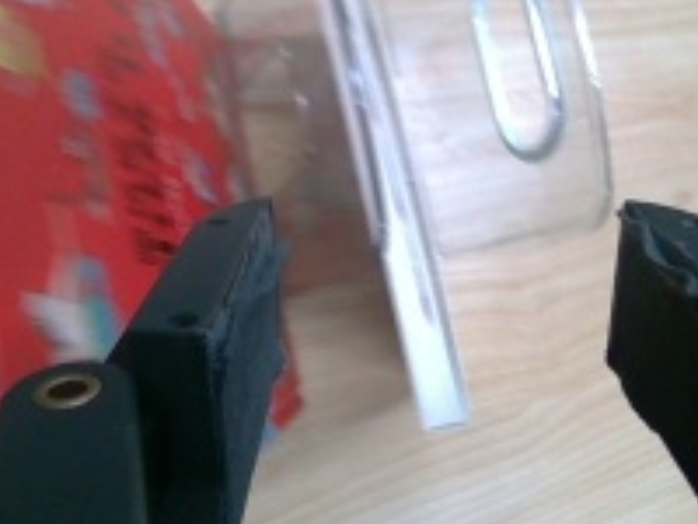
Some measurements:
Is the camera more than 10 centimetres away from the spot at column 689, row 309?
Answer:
no
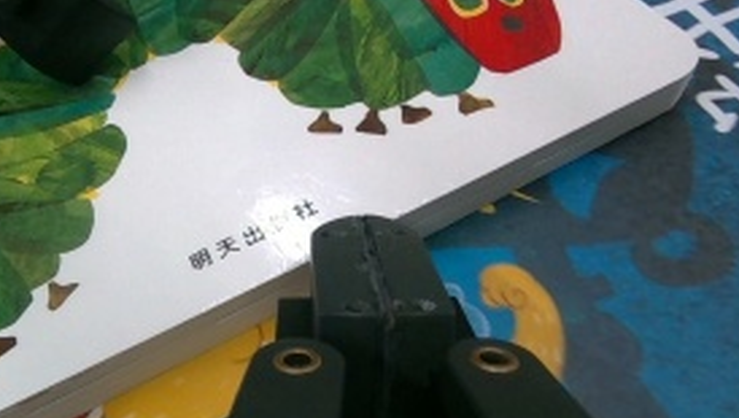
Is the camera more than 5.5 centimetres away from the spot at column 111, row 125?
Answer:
yes
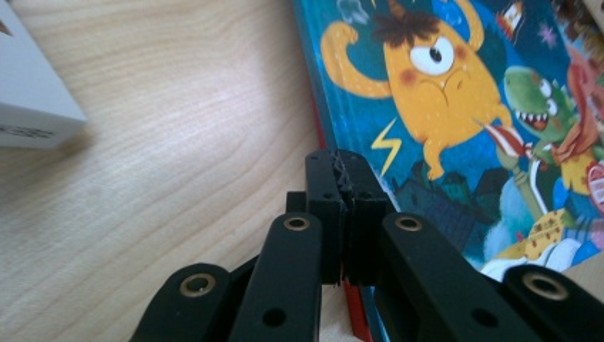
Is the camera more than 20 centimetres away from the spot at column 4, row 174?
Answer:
no
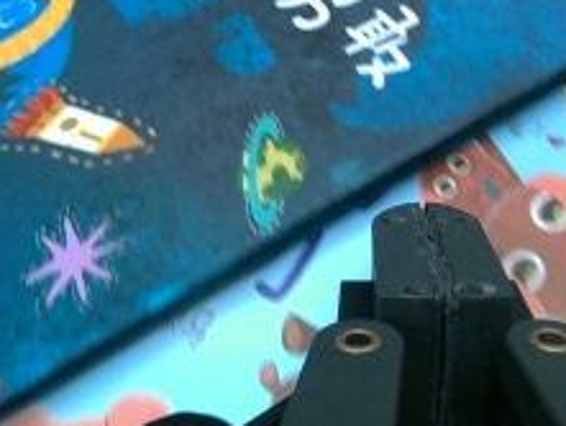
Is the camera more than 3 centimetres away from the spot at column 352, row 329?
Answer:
yes
